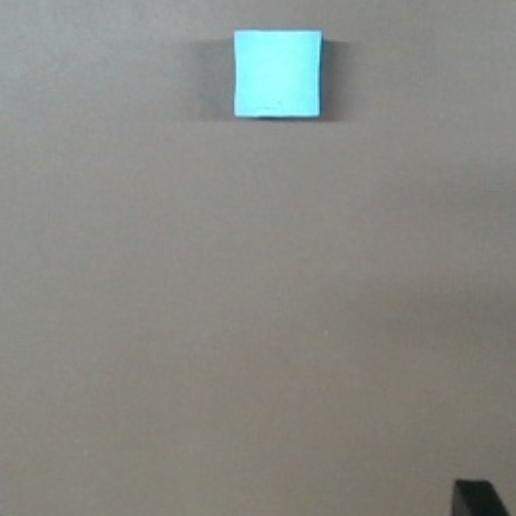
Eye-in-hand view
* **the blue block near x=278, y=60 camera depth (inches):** 21.1
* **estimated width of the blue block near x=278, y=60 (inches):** 2.2
